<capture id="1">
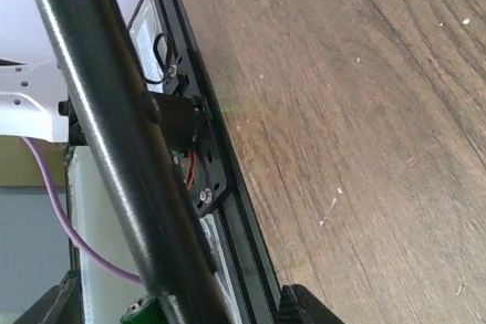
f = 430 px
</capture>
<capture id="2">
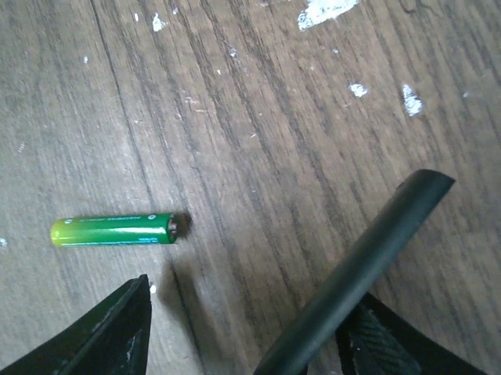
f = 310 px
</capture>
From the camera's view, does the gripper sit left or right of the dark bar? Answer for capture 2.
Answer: Left
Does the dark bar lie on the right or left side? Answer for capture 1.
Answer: Left
